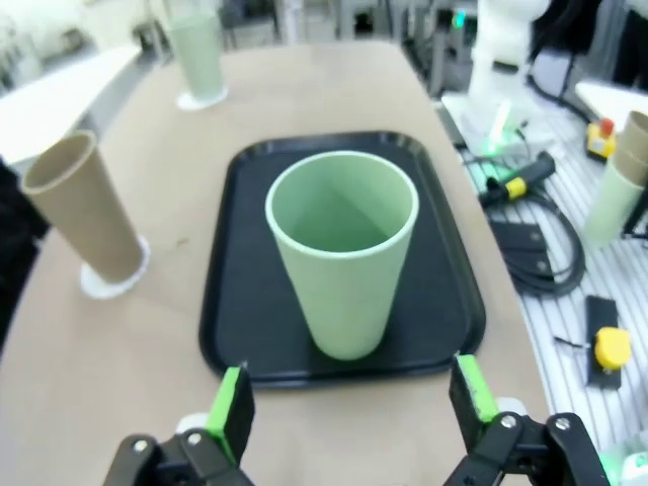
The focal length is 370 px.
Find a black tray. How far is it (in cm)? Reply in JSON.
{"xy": [253, 323], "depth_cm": 33.7}
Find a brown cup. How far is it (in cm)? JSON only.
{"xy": [68, 186], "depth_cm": 25.6}
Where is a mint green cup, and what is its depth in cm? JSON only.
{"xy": [340, 208], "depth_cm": 26.1}
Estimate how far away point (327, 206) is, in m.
0.258
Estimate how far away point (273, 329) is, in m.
0.333
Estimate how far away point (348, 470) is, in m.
0.251
